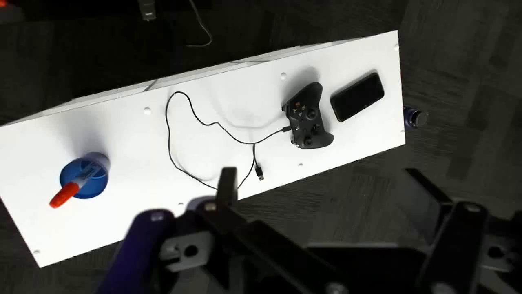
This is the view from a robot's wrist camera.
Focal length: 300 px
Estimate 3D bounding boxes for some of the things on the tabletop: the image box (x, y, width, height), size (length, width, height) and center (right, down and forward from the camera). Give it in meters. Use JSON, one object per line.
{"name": "blue cup", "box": [60, 152, 50, 47], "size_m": [0.077, 0.073, 0.078], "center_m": [-0.323, 0.047, 0.575]}
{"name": "black game controller", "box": [282, 82, 52, 67], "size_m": [0.143, 0.097, 0.054], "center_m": [0.102, -0.065, 0.688]}

